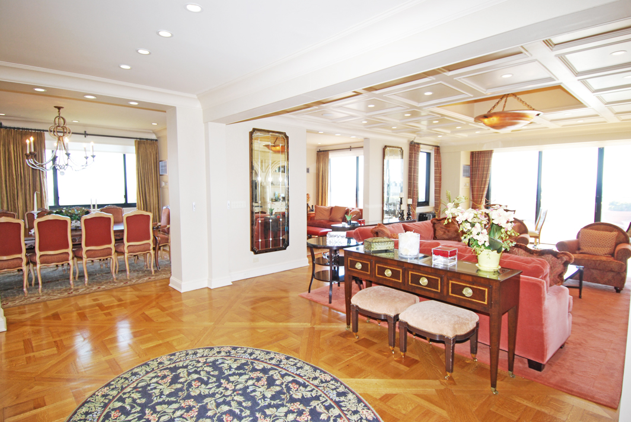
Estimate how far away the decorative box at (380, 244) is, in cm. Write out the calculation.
Edges: (363, 245), (394, 245)
Physical size ~ 29.9 cm
Size in the image = 394 - 363 = 31 px
Focal length ~ 330 px
Distance from the camera = focal length * physical size / size in the image = 330 * 29.9 / 31 = 318.3 cm
